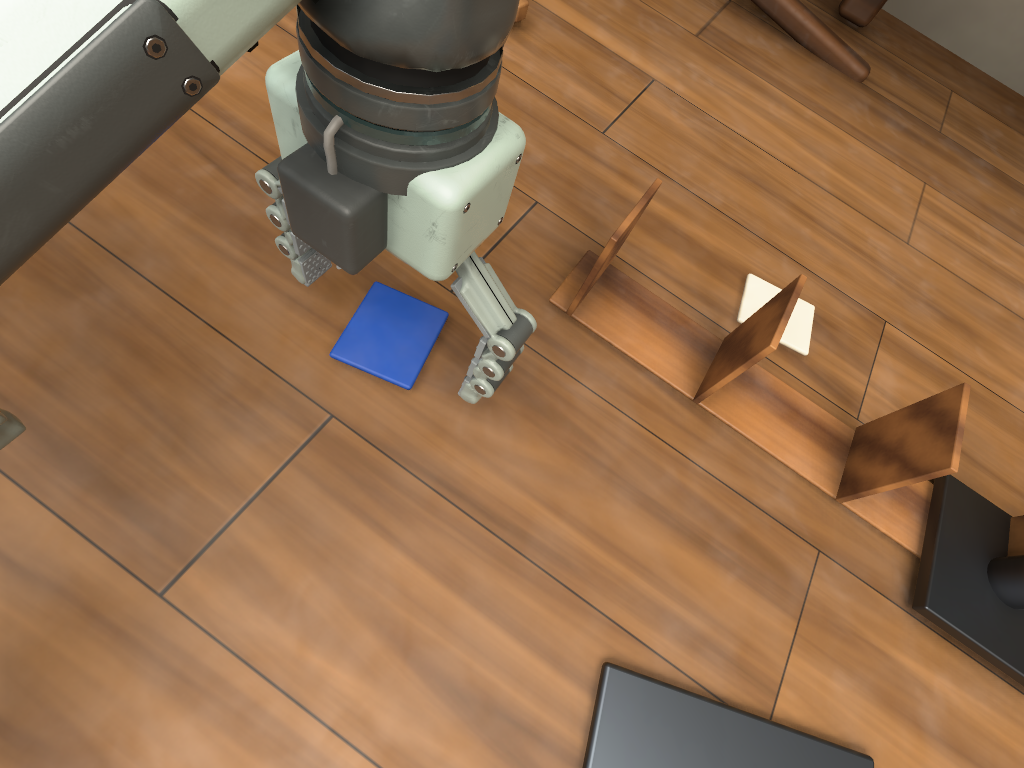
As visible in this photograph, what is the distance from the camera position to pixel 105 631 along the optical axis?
10.11 inches

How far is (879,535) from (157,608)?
481 mm

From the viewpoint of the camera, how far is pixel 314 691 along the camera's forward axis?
26.6 centimetres

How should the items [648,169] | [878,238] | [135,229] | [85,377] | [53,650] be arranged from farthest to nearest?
[878,238] > [648,169] > [135,229] > [85,377] > [53,650]

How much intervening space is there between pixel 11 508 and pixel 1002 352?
0.805 metres

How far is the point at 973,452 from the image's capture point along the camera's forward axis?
17.61 inches

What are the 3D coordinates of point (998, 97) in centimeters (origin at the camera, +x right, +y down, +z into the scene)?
(73.2, -43.1, 76.6)

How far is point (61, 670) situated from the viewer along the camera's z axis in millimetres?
247

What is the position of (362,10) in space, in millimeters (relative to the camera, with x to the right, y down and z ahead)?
(-37, -93, 127)

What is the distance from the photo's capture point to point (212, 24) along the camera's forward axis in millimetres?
99

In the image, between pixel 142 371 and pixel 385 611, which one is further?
pixel 142 371

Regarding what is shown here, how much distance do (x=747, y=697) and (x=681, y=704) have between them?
0.167 ft

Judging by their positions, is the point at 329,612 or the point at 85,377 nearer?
the point at 329,612

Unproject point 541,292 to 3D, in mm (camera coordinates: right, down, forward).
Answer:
(24, -74, 411)

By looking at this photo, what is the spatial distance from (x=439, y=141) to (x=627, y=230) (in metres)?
0.214

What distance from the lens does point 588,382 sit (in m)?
0.385

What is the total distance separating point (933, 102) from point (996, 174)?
0.135m

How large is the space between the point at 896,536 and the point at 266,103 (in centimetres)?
61.2

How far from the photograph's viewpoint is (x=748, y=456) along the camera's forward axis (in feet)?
1.282

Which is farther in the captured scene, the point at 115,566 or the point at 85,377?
the point at 85,377

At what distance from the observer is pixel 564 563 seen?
0.324 meters

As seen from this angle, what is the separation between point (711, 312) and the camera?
1.460 ft

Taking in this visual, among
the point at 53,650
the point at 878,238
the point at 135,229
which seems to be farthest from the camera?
the point at 878,238
